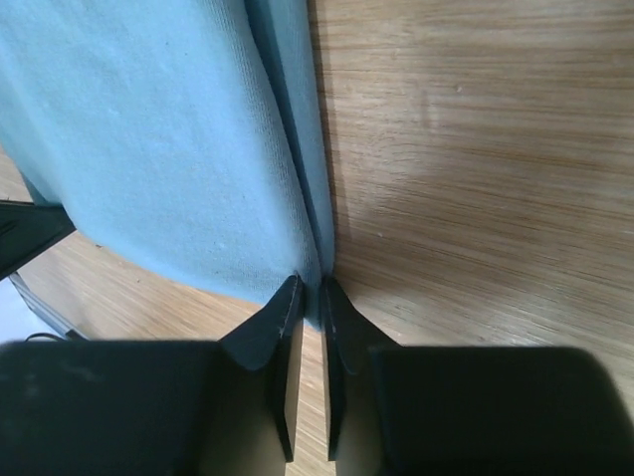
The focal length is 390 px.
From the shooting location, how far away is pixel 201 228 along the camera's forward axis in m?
0.165

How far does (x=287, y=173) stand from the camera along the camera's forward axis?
0.121m

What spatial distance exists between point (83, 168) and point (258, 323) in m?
0.156

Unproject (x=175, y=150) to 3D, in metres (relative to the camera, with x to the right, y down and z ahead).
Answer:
(-0.053, -0.033, 0.147)

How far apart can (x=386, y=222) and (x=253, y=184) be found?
0.046 m

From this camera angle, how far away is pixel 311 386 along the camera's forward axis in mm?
205

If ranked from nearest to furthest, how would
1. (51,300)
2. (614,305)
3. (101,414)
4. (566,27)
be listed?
(101,414)
(566,27)
(614,305)
(51,300)

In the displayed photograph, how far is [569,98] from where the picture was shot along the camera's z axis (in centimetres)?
7.6

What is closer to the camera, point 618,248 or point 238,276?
point 618,248

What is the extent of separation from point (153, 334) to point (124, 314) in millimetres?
43

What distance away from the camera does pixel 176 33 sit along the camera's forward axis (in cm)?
11.4

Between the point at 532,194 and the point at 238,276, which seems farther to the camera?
the point at 238,276

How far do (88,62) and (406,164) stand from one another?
130 mm

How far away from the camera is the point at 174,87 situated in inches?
5.04

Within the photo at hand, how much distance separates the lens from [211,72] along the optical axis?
0.374 ft

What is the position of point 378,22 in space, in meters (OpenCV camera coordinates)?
(0.014, -0.050, 0.090)

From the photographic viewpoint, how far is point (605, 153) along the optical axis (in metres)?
0.077

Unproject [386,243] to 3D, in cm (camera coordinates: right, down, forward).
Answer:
(2.2, 0.2, 12.3)

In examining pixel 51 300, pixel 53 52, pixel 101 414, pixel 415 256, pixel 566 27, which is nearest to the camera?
pixel 101 414

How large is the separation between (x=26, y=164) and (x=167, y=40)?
0.186 m

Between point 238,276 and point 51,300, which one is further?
point 51,300

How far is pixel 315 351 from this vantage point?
0.184m

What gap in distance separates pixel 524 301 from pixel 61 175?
9.16 inches
